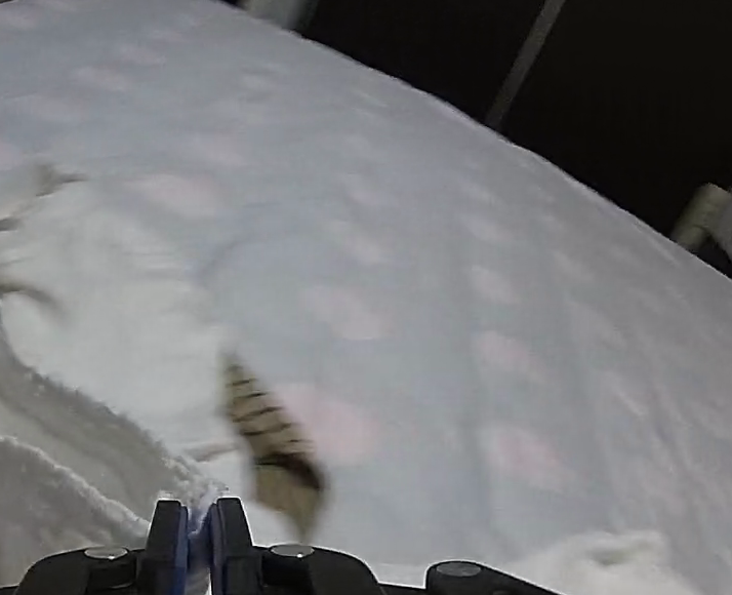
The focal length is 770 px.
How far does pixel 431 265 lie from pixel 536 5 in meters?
1.73

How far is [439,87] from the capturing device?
2.34 meters

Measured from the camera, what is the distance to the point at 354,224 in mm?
771

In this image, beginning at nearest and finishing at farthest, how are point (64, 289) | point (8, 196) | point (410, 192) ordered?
point (64, 289) → point (8, 196) → point (410, 192)

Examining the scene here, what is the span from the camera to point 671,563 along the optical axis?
0.55 m

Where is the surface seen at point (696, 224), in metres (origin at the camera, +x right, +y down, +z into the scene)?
(1.050, -0.234, 2.246)

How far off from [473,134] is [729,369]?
0.62 meters

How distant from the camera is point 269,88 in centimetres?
103.3

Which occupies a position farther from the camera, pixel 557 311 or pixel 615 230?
pixel 615 230

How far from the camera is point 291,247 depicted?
2.162 feet

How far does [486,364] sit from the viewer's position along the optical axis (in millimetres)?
659

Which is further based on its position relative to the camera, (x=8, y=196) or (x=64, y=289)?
(x=8, y=196)

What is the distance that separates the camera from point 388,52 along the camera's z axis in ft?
7.59

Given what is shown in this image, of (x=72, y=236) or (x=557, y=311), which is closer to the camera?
(x=72, y=236)

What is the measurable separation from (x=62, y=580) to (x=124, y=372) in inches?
10.86

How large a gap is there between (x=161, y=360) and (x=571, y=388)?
1.466 ft

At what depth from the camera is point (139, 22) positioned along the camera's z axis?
3.482ft

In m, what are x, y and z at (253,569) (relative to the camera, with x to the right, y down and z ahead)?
(-0.015, 0.039, 0.104)

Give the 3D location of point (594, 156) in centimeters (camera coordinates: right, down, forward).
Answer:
(74.5, -44.9, 236.6)

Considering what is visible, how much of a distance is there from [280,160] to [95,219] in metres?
0.39

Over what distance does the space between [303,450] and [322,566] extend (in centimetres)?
32.0

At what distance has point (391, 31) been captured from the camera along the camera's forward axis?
228.2 centimetres

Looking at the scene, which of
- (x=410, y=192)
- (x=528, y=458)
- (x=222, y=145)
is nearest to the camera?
(x=528, y=458)
